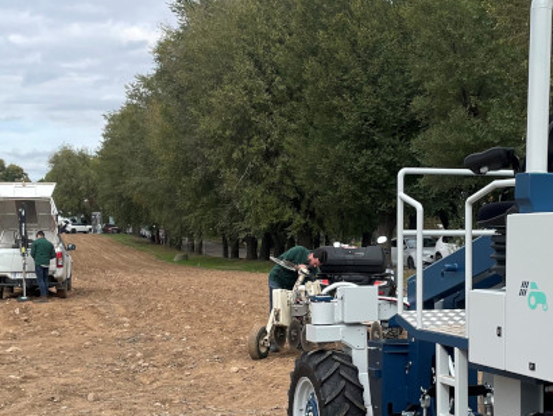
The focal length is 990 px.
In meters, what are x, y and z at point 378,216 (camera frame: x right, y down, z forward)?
(3.76, 0.33, 36.40)

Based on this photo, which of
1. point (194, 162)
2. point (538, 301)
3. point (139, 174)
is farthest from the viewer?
point (139, 174)

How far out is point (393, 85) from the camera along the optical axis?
3471 centimetres

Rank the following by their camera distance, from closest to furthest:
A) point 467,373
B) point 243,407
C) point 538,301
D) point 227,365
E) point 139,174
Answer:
point 538,301
point 467,373
point 243,407
point 227,365
point 139,174

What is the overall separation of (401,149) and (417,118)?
1.31 metres

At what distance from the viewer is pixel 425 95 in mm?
33036

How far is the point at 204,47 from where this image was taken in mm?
39403

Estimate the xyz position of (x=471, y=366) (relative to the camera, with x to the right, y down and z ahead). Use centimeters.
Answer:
(119, 97, 595)

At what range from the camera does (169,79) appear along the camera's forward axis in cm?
4547

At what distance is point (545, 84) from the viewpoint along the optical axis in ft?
15.4

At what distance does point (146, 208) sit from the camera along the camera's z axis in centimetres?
5796

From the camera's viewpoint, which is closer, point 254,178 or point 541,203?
point 541,203

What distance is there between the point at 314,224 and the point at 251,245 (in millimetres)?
12691

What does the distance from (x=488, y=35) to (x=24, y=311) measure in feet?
51.0

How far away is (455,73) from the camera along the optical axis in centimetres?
2989

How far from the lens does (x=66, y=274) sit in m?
24.6

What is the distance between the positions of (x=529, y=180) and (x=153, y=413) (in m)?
6.78

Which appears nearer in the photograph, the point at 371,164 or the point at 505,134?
the point at 505,134

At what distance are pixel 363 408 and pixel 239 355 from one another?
24.9 feet

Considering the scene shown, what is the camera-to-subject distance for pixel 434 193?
99.2ft

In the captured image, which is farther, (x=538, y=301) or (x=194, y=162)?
(x=194, y=162)

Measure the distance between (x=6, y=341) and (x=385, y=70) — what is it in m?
21.3

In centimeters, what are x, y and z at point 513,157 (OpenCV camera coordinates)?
(124, -27, 516)
